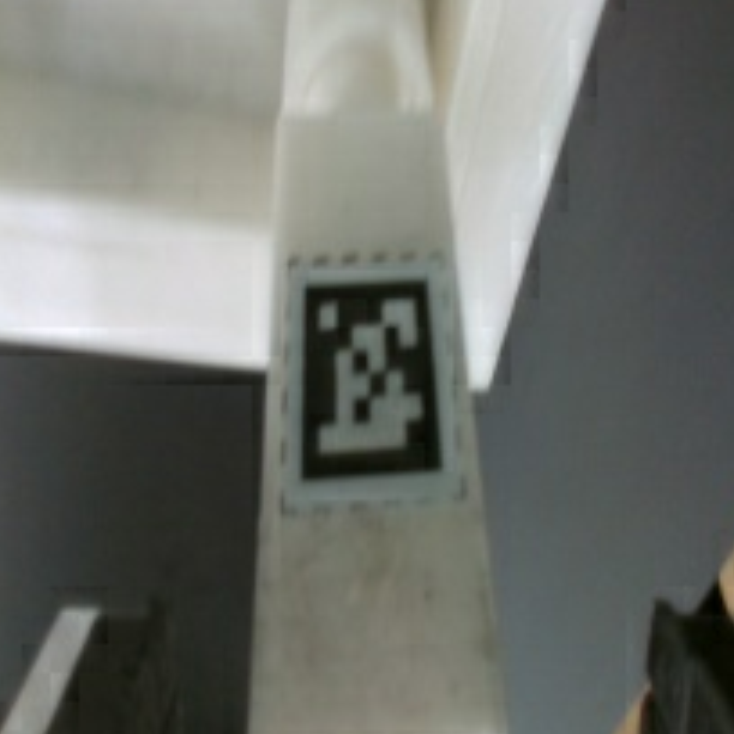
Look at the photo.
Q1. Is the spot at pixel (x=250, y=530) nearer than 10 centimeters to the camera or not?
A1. no

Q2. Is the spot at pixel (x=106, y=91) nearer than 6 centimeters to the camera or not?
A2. no

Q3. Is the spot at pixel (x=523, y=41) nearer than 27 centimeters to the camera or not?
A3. yes

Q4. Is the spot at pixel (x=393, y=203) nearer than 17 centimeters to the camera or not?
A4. yes

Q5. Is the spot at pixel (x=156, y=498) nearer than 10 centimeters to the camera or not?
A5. no

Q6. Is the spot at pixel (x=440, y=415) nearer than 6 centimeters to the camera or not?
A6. no

